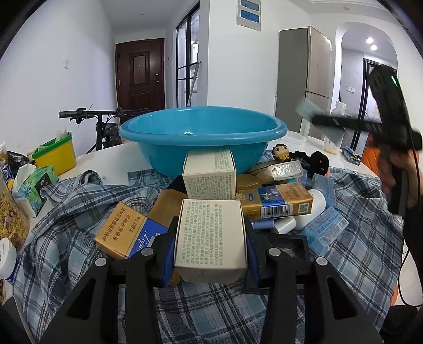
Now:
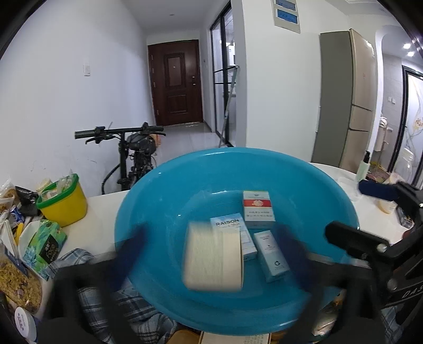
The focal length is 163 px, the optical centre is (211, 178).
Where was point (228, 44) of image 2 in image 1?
[192, 42]
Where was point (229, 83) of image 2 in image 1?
[191, 79]
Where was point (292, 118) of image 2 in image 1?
[250, 106]
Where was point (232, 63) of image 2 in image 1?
[194, 60]
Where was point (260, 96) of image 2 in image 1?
[219, 87]
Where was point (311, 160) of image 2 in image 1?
hidden
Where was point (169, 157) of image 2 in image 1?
hidden
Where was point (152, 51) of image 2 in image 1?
[119, 49]
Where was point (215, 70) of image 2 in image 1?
[179, 67]
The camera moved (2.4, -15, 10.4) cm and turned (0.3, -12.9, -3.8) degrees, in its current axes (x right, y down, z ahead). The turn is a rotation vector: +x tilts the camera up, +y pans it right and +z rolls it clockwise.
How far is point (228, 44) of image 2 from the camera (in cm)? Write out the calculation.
Match in image 1: (192, 42)
Lens distortion: too large to triangulate
Depth ≈ 183.0 cm
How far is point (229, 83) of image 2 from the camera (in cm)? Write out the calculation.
Match in image 1: (191, 79)
Lens distortion: too large to triangulate
Depth ≈ 209.7 cm
